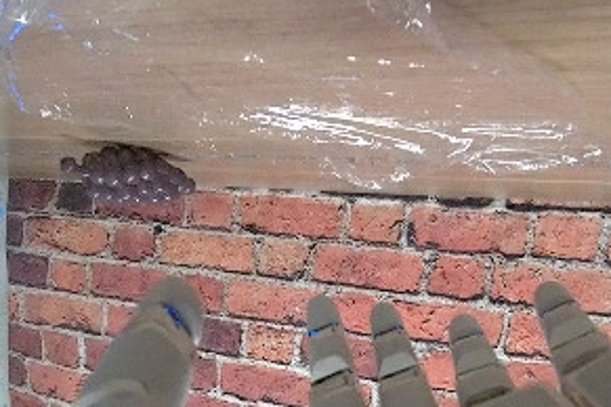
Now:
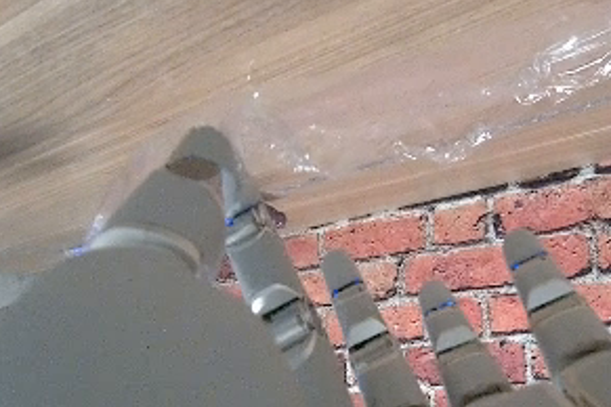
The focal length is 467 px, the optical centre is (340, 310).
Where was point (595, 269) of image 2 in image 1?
[486, 297]
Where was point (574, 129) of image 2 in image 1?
[488, 174]
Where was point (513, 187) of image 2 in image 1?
[431, 201]
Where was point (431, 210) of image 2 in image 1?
[351, 202]
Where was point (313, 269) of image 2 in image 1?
[224, 232]
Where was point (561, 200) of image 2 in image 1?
[471, 225]
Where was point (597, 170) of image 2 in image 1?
[507, 206]
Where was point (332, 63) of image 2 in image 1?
[244, 81]
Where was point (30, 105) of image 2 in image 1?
out of view
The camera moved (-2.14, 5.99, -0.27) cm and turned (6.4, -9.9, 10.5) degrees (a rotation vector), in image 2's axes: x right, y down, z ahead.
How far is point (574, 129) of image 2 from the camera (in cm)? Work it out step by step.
In image 1: (488, 174)
Lens distortion: small, but non-square pixels can throw off triangulation
Depth ≈ 49.2 cm
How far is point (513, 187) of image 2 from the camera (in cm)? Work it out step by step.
In image 1: (431, 201)
Lens distortion: small, but non-square pixels can throw off triangulation
Depth ≈ 70.9 cm
